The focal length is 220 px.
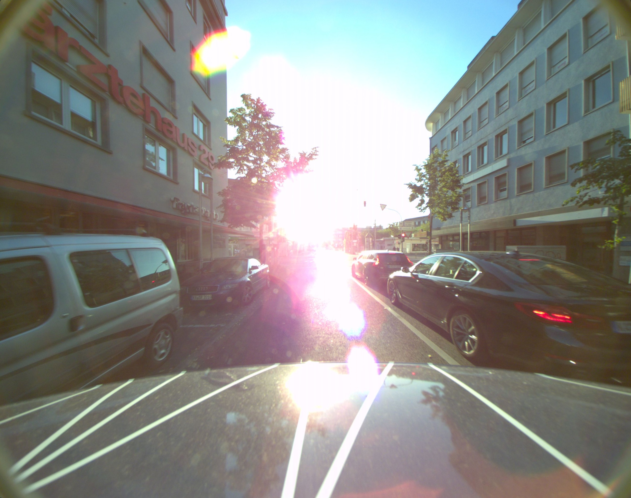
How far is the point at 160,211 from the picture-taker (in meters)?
9.34

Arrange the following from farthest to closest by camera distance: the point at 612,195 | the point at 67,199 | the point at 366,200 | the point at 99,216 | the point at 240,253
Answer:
the point at 240,253 > the point at 366,200 > the point at 612,195 > the point at 67,199 > the point at 99,216

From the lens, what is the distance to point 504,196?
15.9 m

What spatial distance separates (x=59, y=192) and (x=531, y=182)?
857 inches

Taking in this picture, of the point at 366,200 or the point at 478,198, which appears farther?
the point at 366,200

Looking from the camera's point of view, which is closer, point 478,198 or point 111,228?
point 111,228

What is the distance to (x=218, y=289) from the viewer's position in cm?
550

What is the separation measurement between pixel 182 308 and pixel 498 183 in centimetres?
2091

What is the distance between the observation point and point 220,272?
26.1ft

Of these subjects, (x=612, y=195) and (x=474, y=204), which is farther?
(x=474, y=204)

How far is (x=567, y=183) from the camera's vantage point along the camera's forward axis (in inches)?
457

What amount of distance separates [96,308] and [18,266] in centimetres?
84

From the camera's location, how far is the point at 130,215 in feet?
22.2

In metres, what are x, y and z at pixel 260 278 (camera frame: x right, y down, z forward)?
(-1.95, 0.94, 7.60)

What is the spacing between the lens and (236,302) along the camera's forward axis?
5.68 m

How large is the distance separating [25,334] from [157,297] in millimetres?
1353

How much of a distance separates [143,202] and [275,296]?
20.4 feet

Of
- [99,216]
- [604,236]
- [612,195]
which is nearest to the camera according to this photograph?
[99,216]

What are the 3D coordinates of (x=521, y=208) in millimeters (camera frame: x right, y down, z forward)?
(13194, -2756, 14257)

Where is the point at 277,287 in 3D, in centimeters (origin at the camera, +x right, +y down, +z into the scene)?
(-174, 160, 991)

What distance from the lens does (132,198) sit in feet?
26.1

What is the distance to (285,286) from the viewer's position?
10122 mm

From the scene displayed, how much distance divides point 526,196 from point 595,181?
8.52m
